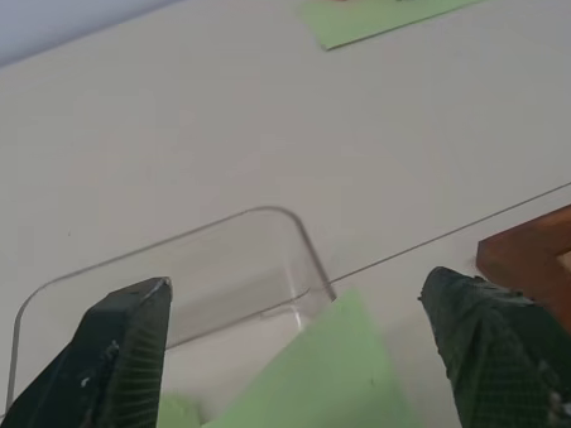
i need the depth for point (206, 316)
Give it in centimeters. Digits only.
23.0
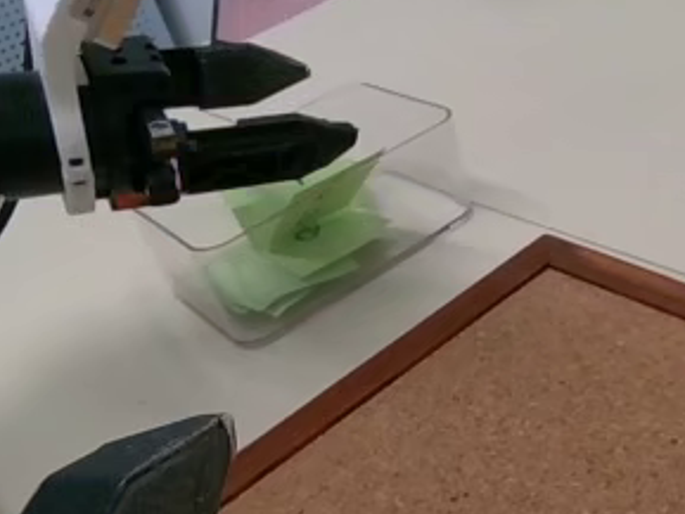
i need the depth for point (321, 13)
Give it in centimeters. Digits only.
85.7
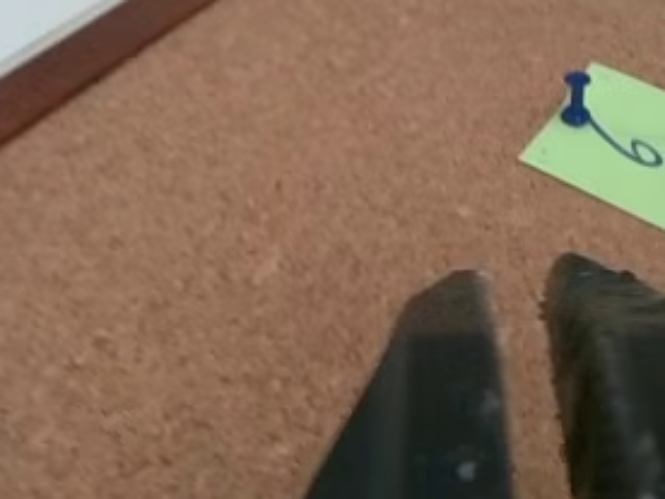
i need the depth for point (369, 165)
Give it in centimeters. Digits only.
22.0
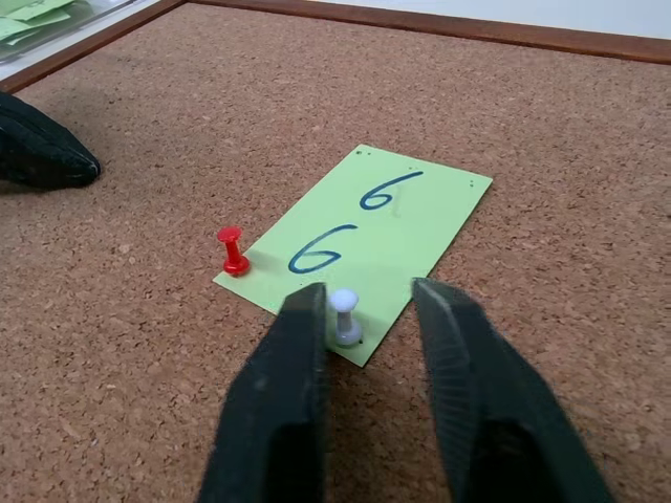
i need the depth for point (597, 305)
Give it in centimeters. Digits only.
10.2
